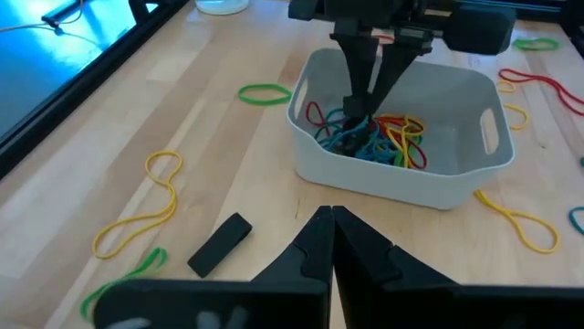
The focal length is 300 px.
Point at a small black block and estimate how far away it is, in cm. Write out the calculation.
Position in the image: (220, 244)
Edges: (193, 270), (244, 219)
Size in the image = √((244 - 193)² + (270 - 219)²) = 72 px
Real size ≈ 6.0 cm
Distance from the camera = focal length · real size / size in the image = 300 · 6.0 / 72 = 25.0 cm
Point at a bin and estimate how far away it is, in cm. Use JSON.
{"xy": [401, 178], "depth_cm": 26.9}
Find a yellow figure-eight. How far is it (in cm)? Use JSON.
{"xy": [170, 209], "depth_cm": 29.1}
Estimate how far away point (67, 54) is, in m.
2.133
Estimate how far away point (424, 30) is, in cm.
22.9
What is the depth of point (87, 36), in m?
2.304
